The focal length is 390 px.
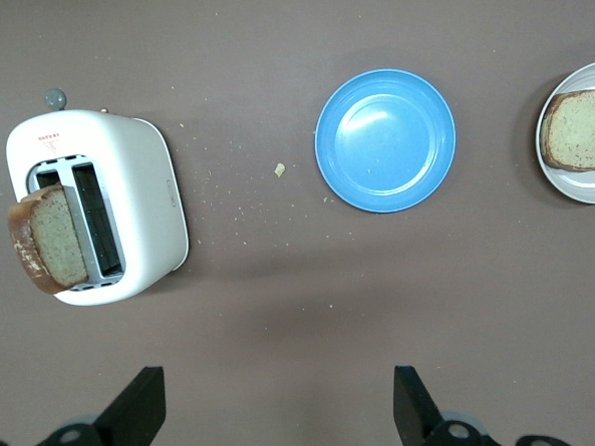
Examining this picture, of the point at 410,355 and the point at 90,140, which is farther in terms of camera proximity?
the point at 410,355

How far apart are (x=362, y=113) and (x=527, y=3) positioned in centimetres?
27.3

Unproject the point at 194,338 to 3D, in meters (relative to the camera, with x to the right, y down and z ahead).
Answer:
(-0.168, 0.188, 0.631)

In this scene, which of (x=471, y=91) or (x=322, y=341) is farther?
(x=322, y=341)

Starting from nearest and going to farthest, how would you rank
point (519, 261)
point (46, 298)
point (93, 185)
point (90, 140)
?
1. point (90, 140)
2. point (93, 185)
3. point (519, 261)
4. point (46, 298)

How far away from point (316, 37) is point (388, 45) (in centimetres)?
10.3

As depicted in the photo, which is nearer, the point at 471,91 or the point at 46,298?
the point at 471,91

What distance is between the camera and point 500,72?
1.808ft

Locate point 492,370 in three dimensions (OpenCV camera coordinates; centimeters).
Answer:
(31.7, 24.0, 61.9)

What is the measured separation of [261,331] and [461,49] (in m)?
0.52

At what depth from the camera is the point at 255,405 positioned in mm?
646

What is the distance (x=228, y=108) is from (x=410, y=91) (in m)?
0.26

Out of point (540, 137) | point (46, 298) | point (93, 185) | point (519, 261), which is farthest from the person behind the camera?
point (46, 298)

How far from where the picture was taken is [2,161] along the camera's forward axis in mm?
598

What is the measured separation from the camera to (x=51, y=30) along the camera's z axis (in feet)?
1.85

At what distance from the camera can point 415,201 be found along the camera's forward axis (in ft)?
1.86

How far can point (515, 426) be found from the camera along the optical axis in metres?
0.63

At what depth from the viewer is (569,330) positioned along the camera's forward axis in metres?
0.60

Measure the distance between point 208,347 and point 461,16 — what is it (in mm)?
627

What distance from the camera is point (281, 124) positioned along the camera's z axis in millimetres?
573

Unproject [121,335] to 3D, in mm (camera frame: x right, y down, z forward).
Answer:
(-286, 184, 635)

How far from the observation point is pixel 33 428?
26.32 inches

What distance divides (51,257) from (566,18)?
716 mm
